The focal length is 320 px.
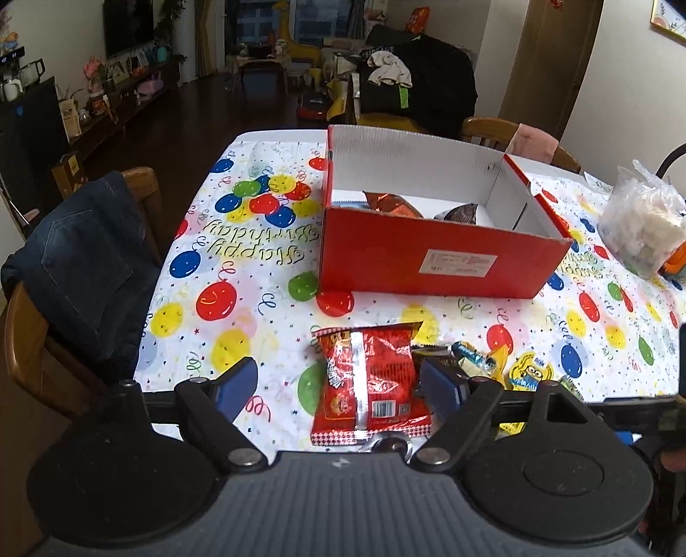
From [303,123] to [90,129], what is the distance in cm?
180.9

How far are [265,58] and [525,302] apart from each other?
3472mm

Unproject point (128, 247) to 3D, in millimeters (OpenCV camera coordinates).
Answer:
(-367, -67, 470)

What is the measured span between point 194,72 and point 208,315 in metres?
4.81

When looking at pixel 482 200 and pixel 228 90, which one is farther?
pixel 228 90

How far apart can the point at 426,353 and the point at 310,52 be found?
4.74m

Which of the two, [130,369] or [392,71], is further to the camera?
[392,71]

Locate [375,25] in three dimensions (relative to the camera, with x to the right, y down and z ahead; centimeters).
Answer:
(51.1, -368.7, 340.9)

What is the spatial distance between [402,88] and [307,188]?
169.6 cm

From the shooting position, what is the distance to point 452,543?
0.118ft

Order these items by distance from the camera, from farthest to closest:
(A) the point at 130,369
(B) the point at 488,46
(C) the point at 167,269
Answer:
(B) the point at 488,46 > (A) the point at 130,369 > (C) the point at 167,269

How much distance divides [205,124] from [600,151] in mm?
2837

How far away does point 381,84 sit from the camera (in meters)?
1.69

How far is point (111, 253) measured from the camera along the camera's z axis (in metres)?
0.43

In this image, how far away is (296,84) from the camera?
3354mm

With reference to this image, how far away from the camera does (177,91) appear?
10.356 ft

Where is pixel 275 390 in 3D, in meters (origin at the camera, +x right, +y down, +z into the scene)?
(-0.057, 0.093, 0.271)

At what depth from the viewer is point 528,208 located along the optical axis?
1.233ft

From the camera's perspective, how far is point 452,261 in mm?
315

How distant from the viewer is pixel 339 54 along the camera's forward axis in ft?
7.64

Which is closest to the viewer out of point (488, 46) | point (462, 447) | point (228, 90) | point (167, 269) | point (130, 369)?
point (462, 447)

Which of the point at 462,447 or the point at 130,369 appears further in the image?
the point at 130,369

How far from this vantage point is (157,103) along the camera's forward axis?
2.87 meters
